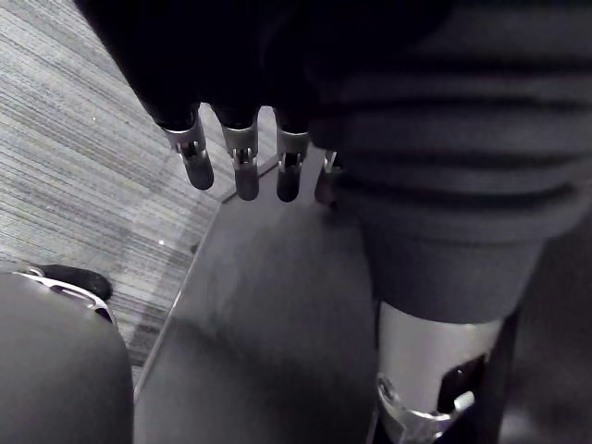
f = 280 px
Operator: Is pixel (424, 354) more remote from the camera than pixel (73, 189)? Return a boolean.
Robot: False
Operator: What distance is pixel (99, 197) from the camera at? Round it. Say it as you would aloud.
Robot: Fifty-one centimetres
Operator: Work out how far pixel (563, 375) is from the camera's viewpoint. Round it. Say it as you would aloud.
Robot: Six centimetres
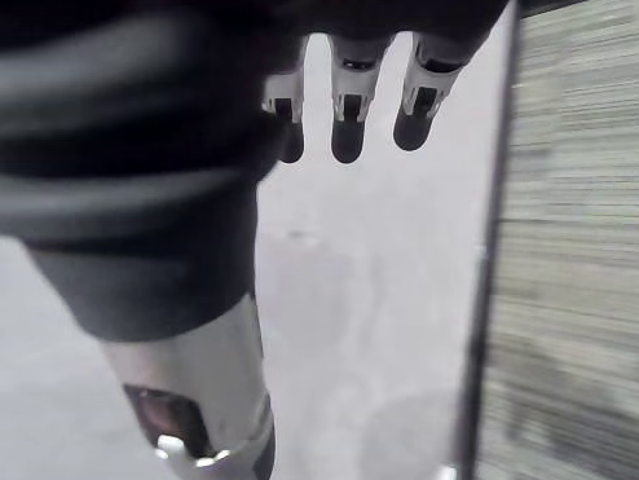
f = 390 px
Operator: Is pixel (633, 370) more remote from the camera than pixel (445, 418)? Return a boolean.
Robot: False
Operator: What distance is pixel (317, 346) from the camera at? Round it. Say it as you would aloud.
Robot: Forty-one centimetres
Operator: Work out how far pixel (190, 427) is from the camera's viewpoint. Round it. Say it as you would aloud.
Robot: Seven centimetres
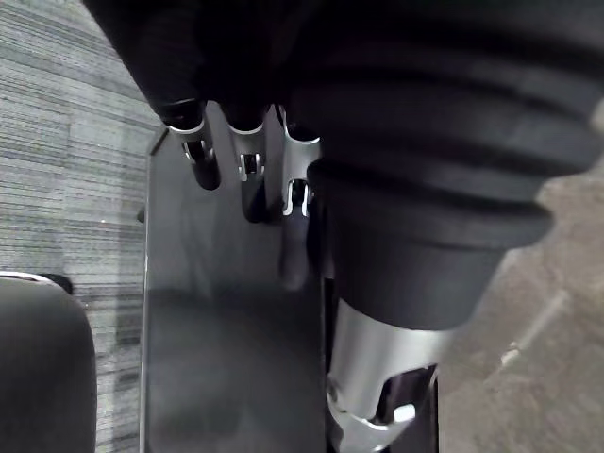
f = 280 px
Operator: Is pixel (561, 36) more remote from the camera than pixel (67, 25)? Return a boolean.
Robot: False
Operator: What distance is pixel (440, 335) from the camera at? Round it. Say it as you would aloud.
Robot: Six centimetres
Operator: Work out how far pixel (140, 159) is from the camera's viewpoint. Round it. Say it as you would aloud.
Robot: Fifty-nine centimetres
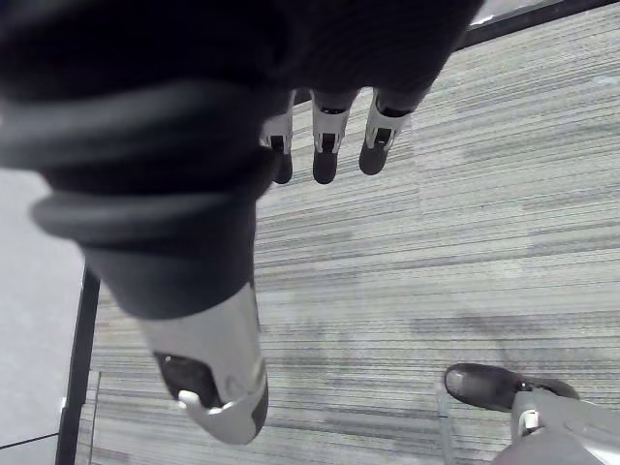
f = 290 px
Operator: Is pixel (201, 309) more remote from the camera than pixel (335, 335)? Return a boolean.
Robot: False
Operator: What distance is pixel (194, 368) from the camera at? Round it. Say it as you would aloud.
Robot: Seven centimetres
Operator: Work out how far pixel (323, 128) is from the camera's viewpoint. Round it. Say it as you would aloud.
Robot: Fourteen centimetres
